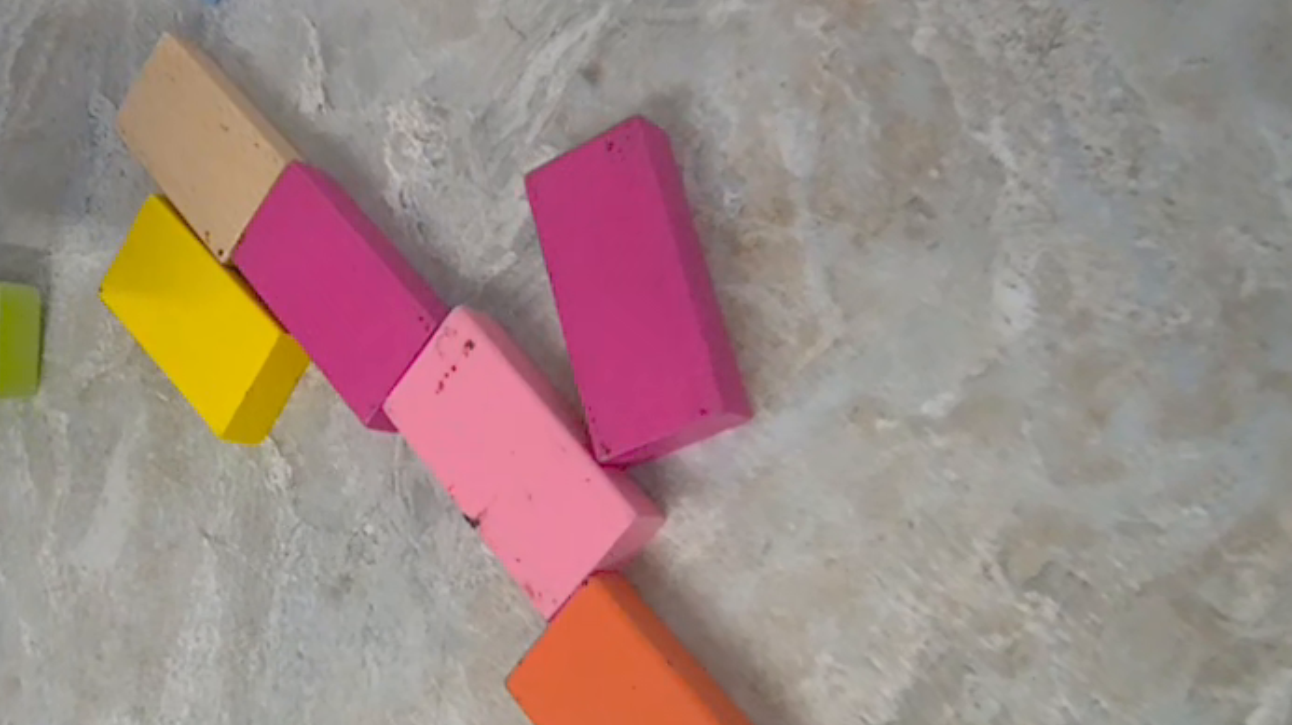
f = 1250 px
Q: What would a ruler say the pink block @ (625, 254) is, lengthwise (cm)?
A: 6.3 cm
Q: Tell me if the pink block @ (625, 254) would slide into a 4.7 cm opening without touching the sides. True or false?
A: true
